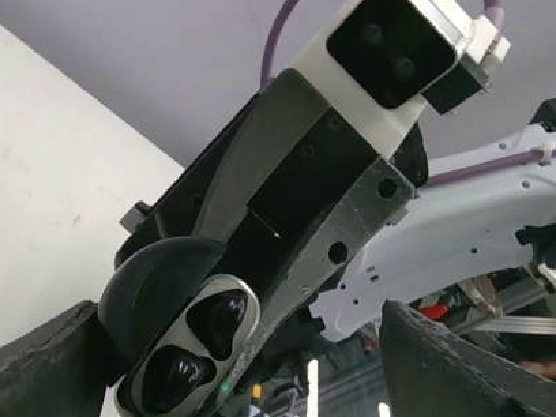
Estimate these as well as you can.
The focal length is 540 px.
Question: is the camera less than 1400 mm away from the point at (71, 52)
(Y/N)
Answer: Y

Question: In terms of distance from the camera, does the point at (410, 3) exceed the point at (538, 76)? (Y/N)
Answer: N

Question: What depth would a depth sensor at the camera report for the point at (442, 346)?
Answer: 106 mm

